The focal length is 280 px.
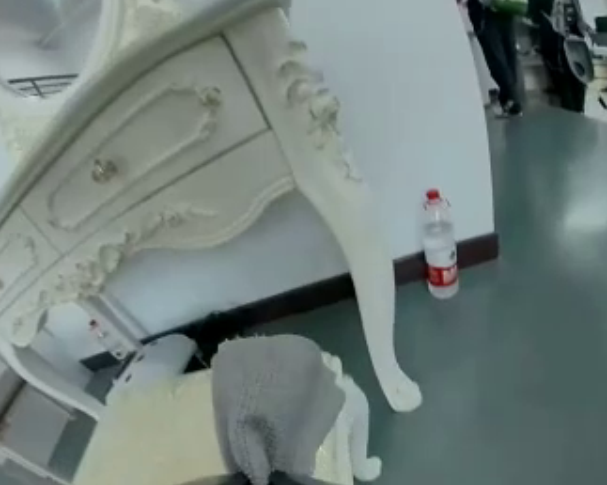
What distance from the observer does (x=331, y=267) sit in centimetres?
90.1

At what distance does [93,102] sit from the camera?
271mm

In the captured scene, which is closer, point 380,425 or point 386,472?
point 386,472

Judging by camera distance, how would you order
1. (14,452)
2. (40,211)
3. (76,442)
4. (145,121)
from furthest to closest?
(76,442)
(14,452)
(40,211)
(145,121)

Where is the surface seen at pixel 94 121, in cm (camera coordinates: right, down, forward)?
(-23.6, -15.9, 28.8)

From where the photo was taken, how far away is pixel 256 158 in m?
0.337

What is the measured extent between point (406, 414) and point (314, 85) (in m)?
0.636

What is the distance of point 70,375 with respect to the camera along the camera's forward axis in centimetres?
99.3

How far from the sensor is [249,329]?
0.961 meters

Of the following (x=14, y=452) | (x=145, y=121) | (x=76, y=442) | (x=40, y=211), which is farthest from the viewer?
(x=76, y=442)

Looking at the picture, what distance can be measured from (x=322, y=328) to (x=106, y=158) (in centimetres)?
74.1

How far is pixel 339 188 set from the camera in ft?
1.155

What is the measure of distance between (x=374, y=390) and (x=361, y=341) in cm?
16.6

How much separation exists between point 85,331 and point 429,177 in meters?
1.438

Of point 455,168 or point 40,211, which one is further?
point 455,168

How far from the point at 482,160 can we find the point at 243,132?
719 mm

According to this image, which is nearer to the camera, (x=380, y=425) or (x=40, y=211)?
(x=40, y=211)

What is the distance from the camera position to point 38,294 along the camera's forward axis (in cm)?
40.0

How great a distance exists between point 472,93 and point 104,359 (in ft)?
5.597

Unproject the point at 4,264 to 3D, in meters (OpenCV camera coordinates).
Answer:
(-0.549, -0.001, 0.366)

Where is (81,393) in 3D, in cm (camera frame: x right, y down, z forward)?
(-67.4, 42.3, 61.3)

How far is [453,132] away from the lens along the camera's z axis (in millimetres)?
735

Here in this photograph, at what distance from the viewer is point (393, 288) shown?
1.377 feet
